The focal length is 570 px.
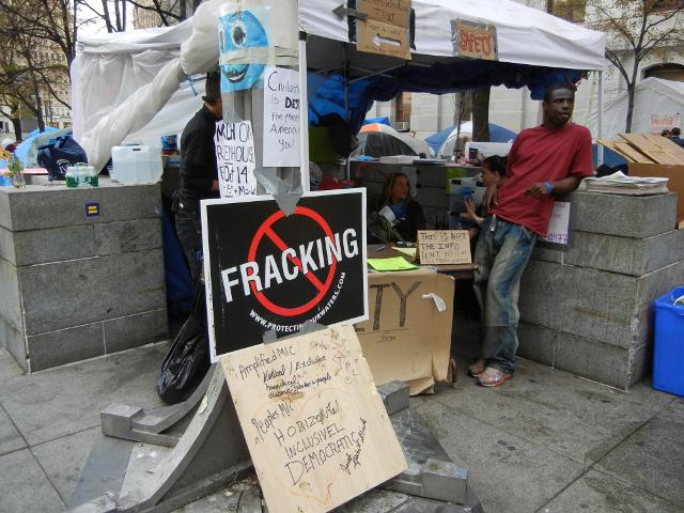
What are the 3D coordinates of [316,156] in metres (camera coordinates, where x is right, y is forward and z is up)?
(-0.34, 7.61, 1.34)

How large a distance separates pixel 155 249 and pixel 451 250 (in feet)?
7.69

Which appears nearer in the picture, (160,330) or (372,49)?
(372,49)

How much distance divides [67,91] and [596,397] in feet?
94.2

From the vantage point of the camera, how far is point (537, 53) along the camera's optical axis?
5.03 meters

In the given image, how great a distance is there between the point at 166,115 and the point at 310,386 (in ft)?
22.5

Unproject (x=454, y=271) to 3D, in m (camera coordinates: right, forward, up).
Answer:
(0.78, 3.90, -0.11)

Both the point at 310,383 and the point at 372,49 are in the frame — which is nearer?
the point at 310,383

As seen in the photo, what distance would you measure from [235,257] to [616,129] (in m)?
17.8

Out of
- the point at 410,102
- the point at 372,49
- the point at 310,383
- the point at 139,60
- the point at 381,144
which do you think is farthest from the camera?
the point at 410,102

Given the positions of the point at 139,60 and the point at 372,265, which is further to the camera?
the point at 139,60

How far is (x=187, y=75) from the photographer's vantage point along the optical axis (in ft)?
16.5

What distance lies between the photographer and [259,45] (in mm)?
2129

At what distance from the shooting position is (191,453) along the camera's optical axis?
6.95ft

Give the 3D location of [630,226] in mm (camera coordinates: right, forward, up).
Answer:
(1925, 3789, 204)

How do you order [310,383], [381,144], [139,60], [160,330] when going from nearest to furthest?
1. [310,383]
2. [160,330]
3. [139,60]
4. [381,144]

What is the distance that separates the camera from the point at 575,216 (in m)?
4.07

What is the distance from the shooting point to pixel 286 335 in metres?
2.29

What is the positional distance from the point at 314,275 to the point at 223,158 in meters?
0.65

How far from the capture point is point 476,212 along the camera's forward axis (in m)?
5.28

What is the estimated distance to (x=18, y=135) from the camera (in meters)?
21.4

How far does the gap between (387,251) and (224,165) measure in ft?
6.59

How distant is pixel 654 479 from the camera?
2906mm
